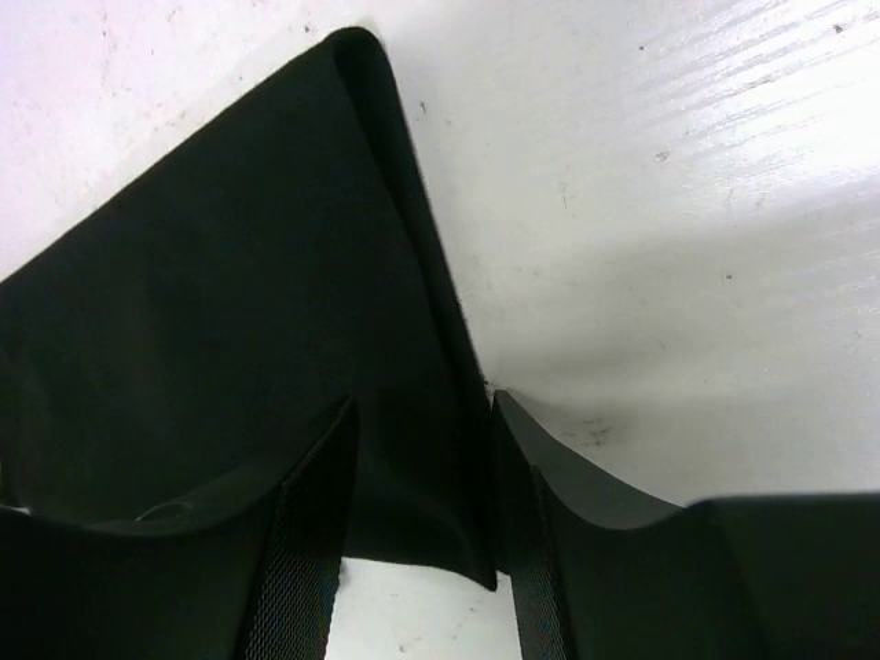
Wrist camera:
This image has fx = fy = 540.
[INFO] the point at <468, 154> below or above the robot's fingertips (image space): above
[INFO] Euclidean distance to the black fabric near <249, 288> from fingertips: 9 cm
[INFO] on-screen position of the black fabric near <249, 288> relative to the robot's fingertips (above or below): above
